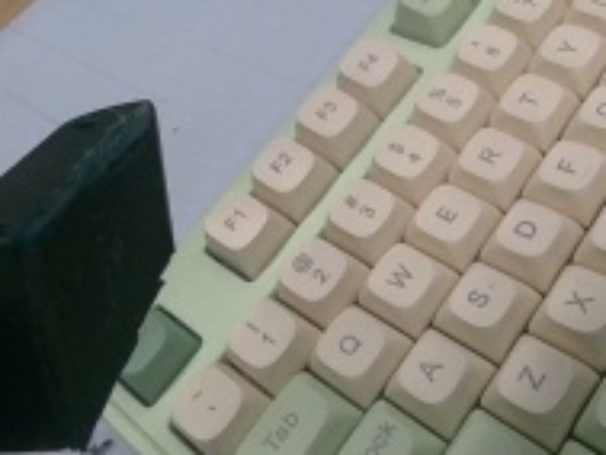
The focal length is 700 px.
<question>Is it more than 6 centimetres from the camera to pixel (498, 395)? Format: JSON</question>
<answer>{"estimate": true}</answer>
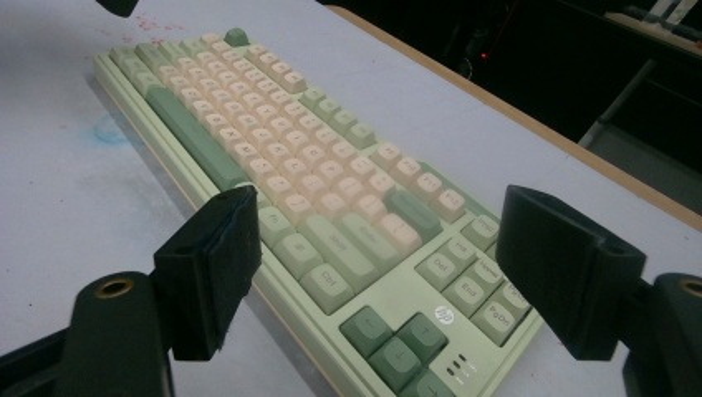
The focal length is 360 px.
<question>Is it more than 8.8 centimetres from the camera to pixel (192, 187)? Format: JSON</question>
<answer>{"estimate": true}</answer>
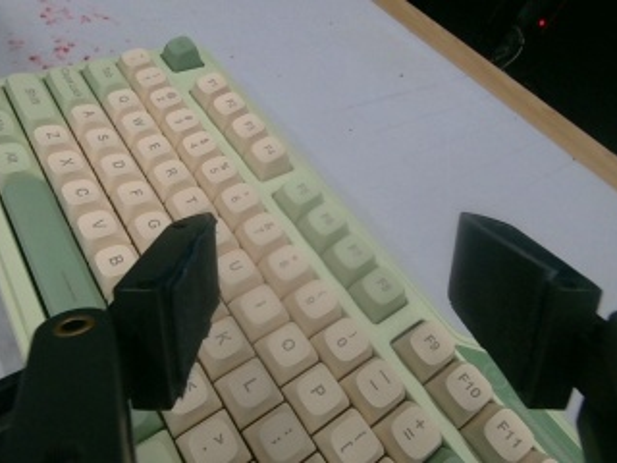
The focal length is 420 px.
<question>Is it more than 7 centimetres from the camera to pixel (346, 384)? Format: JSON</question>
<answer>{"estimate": true}</answer>
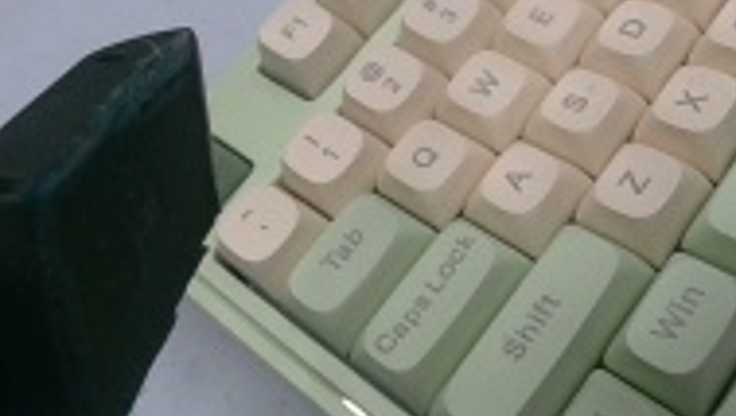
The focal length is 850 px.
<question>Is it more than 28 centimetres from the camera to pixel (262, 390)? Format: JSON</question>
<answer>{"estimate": false}</answer>
